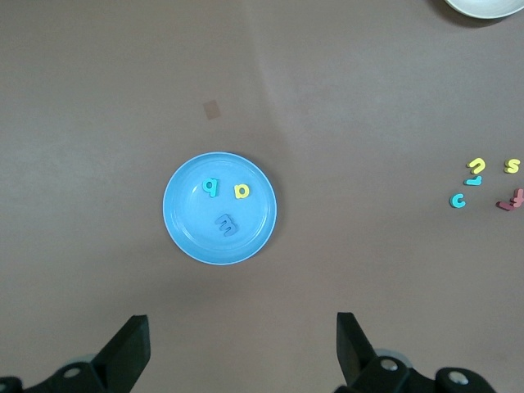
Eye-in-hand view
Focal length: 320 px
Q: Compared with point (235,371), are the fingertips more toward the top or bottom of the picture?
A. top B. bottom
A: A
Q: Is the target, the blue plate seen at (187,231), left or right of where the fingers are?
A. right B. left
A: B
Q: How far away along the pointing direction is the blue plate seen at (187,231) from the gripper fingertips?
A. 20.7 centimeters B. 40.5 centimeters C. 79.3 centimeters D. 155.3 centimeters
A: B
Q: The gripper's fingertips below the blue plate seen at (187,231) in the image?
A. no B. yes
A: B
